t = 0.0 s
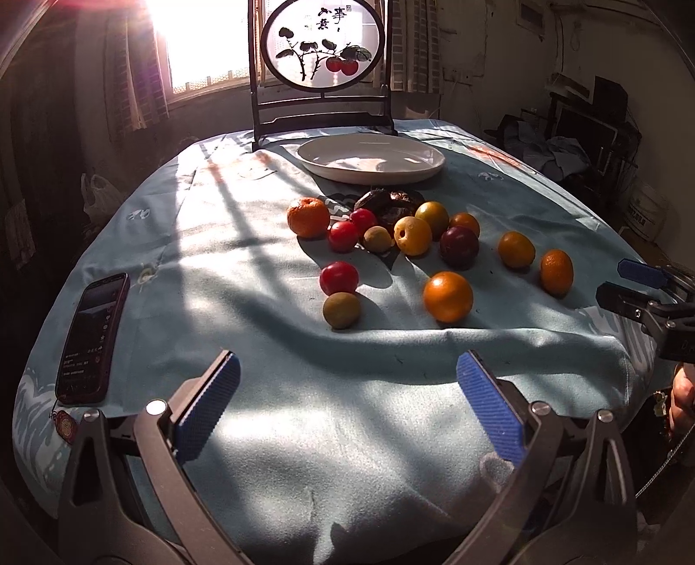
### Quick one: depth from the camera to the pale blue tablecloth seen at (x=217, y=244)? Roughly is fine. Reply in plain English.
28 centimeters.

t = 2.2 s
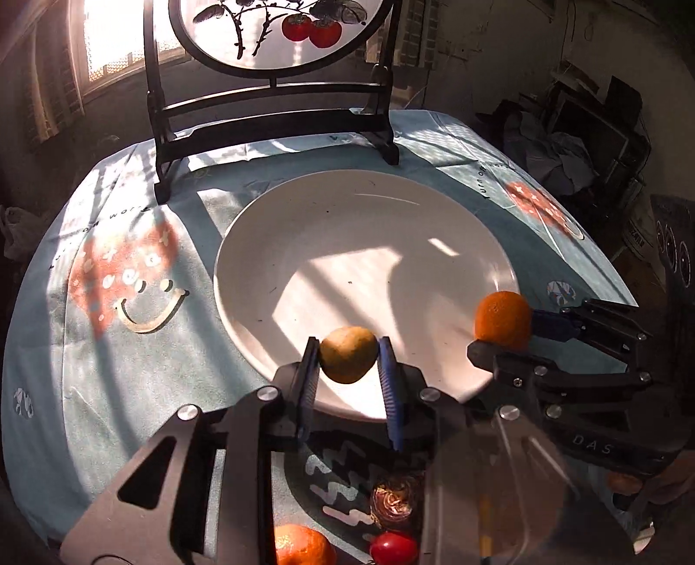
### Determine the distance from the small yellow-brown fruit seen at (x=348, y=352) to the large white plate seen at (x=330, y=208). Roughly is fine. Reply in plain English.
Roughly 20 centimeters in a straight line.

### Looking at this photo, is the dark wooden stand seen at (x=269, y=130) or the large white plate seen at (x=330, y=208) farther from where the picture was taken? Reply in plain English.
That's the dark wooden stand.

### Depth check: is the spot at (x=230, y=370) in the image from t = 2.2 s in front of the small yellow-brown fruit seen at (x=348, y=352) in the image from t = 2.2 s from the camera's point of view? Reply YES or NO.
NO.

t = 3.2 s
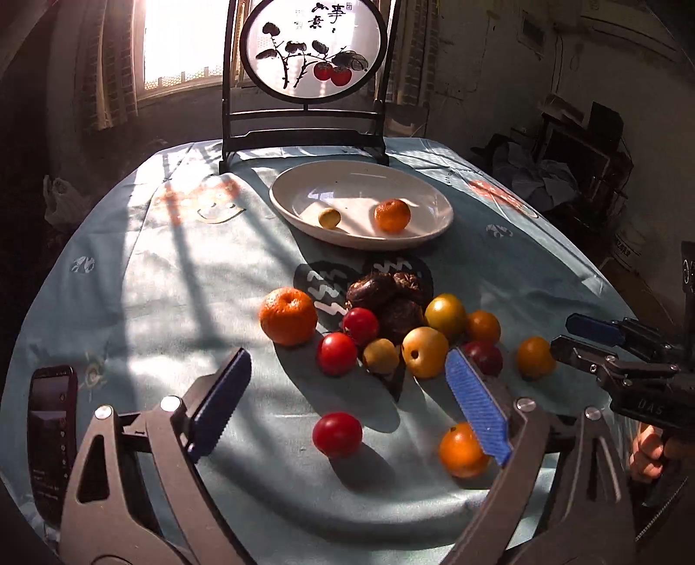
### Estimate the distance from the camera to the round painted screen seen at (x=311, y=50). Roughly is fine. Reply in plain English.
Depth: 40 centimeters.

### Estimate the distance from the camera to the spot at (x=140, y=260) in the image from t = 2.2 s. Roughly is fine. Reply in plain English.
Depth: 21 centimeters.

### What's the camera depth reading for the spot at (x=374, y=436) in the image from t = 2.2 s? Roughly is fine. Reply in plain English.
Its depth is about 15 centimeters.

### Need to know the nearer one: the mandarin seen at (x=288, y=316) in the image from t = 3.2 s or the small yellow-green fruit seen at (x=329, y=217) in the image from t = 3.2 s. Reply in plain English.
It looks like the mandarin is nearer.

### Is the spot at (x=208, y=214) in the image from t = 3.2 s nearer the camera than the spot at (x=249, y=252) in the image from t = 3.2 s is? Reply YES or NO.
NO.

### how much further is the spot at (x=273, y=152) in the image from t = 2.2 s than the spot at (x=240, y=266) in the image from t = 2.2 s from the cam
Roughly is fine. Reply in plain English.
That's about 17 centimeters.

